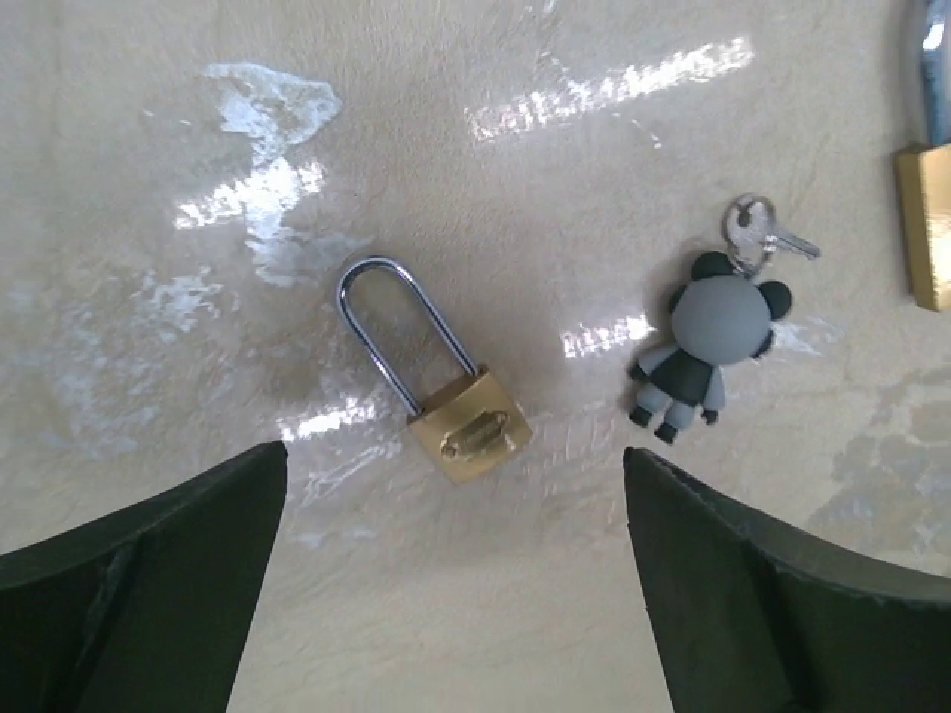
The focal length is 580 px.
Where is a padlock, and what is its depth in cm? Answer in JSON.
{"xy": [470, 427], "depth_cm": 17.5}
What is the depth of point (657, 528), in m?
0.12
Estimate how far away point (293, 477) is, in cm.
18.7
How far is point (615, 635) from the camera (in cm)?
22.4
